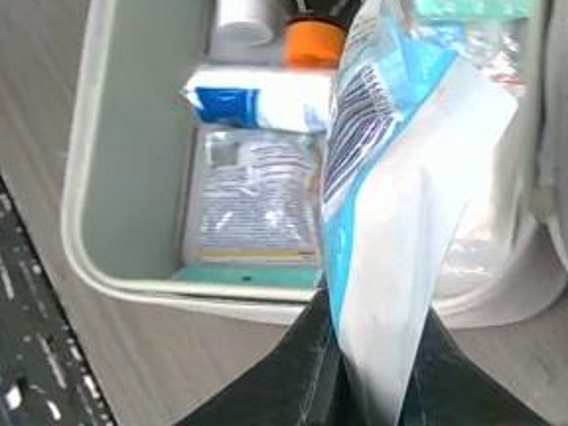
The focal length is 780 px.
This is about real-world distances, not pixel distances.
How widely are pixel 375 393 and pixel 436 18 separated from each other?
0.931 ft

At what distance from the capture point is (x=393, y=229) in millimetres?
112

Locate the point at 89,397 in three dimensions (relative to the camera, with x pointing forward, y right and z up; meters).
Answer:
(0.457, -0.109, -0.105)

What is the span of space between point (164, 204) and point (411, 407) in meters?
0.348

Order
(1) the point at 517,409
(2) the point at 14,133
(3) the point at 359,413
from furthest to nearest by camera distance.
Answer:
(2) the point at 14,133 > (3) the point at 359,413 > (1) the point at 517,409

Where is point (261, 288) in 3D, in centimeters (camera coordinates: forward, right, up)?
(31.0, -0.8, -3.0)

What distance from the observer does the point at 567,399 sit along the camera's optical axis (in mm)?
323

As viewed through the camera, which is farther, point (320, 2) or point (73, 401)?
point (73, 401)

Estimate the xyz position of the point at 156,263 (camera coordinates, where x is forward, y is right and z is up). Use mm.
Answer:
(416, -65, -26)

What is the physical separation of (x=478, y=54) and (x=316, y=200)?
0.351 ft

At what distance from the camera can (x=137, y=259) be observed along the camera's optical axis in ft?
1.326

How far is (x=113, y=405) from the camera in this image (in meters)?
0.447

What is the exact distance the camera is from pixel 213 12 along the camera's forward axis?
46.2 cm

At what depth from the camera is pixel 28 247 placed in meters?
0.508

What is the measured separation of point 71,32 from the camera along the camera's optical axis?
529 millimetres

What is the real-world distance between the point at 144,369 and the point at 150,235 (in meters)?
0.079

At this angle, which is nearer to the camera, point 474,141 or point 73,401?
point 474,141

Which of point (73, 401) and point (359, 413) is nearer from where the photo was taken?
point (359, 413)

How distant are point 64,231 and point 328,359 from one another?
11.36 inches

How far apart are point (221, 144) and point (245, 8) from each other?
0.235 ft

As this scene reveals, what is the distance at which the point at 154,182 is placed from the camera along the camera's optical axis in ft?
1.379

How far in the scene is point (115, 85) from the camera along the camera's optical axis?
15.58 inches

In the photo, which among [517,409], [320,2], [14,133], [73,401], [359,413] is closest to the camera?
[517,409]
